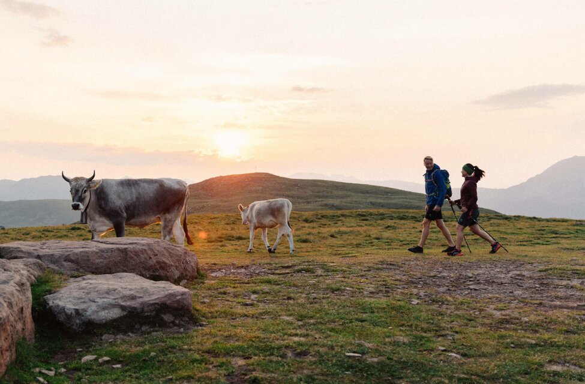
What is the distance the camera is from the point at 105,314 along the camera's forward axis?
7340 millimetres

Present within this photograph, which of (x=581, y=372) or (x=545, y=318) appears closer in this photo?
(x=581, y=372)

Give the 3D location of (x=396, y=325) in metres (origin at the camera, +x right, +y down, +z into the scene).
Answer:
(1.83, 2.36, 8.00)

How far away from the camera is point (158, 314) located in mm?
7688

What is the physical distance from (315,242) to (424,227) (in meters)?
8.43

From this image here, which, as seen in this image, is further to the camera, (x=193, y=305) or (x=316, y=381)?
(x=193, y=305)

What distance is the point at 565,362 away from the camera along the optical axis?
252 inches

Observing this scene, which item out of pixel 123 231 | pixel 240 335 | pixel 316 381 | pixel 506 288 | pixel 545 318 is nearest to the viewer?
pixel 316 381

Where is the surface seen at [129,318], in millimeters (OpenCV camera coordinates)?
(-2675, 2078, 7453)

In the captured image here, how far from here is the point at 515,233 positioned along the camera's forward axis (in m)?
30.3

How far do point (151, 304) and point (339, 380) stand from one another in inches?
141

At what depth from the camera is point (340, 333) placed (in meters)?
7.42

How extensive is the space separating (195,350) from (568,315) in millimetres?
7167

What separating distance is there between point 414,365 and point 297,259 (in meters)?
10.4

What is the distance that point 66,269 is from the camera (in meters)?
9.45

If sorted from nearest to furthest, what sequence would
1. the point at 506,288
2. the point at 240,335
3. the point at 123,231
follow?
1. the point at 240,335
2. the point at 506,288
3. the point at 123,231

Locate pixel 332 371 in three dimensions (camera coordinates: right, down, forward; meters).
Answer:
(0.52, 2.34, 5.89)

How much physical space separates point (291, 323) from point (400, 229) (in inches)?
1025

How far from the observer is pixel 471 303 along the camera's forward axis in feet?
32.5

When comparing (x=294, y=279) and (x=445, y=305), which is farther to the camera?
(x=294, y=279)

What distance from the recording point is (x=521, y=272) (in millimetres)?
13734

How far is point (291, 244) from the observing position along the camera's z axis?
19.2 m

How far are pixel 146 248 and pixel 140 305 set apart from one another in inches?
137
